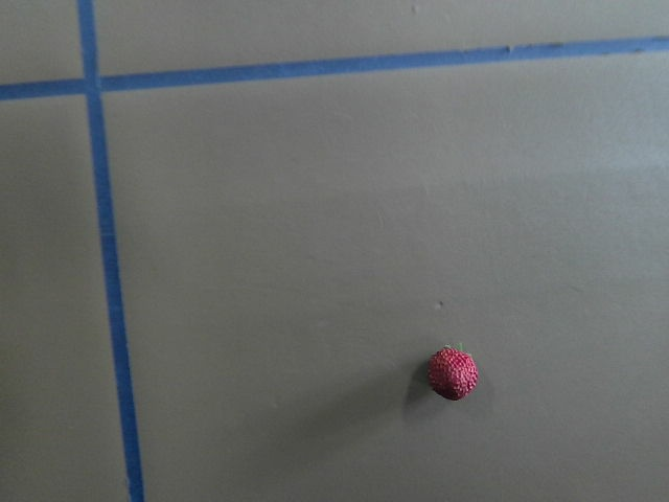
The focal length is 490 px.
Distance of pixel (609, 434) from the lens?
about 32.5 cm
Can you estimate how far pixel (295, 287) is from pixel (182, 172)?
about 10.1 cm
distance camera pixel (182, 172)
about 30.5 cm
depth from camera for pixel (342, 250)
about 31.2 cm
What's the 3D distance pixel (609, 434) to pixel (259, 357)?
about 23.9 cm
Give me the depth of pixel (20, 182).
about 30.0 cm
How long would a straight line from pixel (342, 250) to pixel (20, 182) be?
about 20.4 cm
